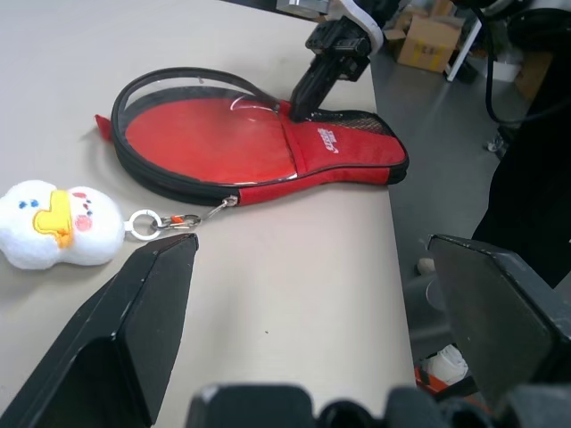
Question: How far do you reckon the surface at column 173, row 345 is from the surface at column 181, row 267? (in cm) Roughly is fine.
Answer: Looks like 2 centimeters.

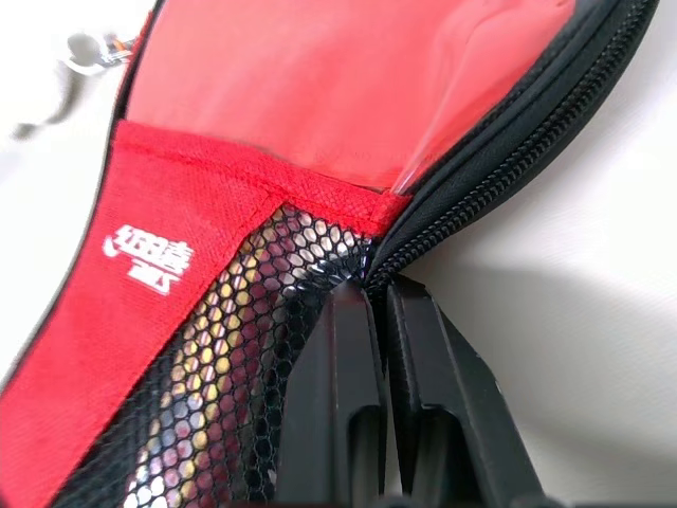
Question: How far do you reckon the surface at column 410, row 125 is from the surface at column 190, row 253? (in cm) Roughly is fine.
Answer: Looks like 7 centimeters.

